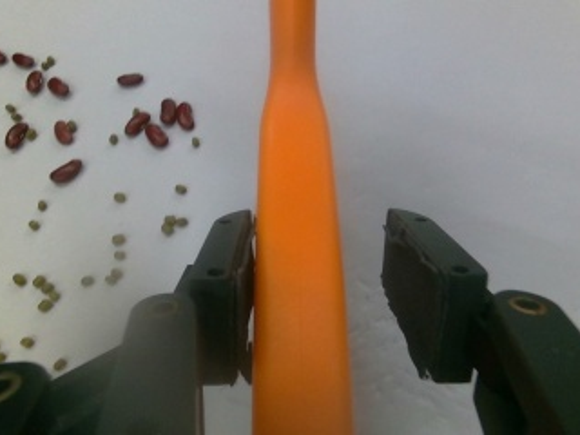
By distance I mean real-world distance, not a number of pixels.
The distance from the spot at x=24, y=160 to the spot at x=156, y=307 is eighteen centimetres.
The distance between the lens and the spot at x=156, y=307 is seven centimetres.
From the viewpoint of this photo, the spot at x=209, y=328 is seven centimetres away.
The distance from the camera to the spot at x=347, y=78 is twenty-two centimetres.
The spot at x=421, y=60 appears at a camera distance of twenty-two centimetres.
